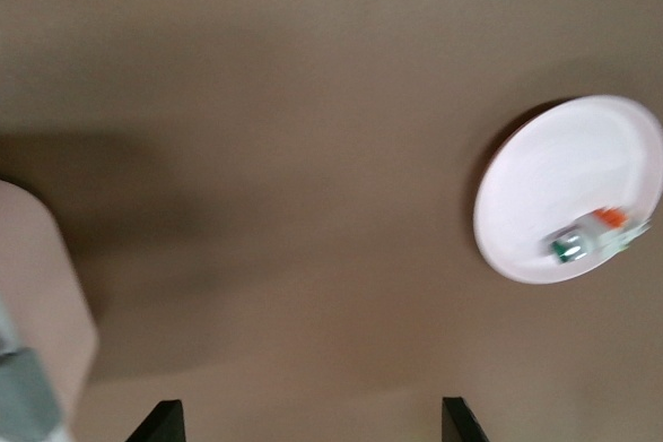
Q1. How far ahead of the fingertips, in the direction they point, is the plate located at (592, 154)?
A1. 25.3 cm

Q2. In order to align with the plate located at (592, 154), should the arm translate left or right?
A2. right

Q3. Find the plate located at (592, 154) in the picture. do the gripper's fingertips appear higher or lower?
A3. lower

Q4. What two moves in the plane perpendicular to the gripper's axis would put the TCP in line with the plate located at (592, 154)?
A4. 24.6 cm right, then 11.7 cm up

